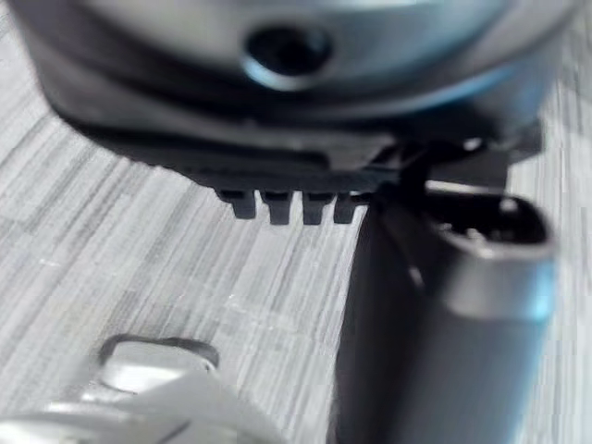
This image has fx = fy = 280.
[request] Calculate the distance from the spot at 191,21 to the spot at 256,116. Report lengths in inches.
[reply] 0.6
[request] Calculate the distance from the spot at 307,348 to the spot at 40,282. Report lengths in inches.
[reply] 20.6
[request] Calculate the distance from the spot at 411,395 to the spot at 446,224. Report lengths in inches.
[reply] 1.2
